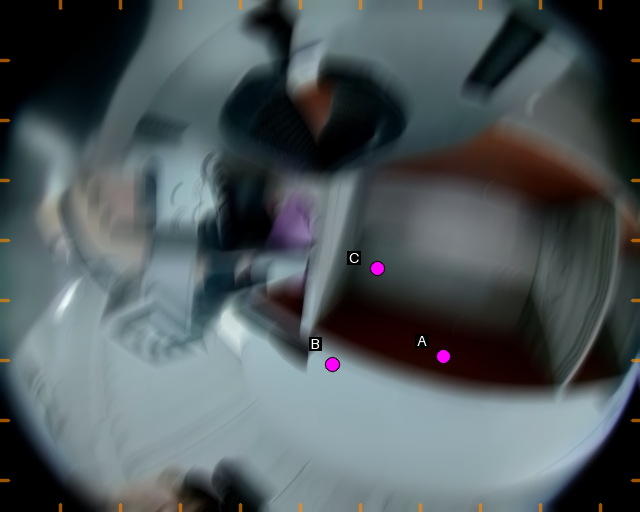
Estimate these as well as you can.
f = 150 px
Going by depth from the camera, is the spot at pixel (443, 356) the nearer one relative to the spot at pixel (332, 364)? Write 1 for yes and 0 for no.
1
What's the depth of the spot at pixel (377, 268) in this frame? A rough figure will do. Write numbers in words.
Nine inches
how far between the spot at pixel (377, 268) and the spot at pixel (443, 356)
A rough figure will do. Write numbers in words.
Six inches
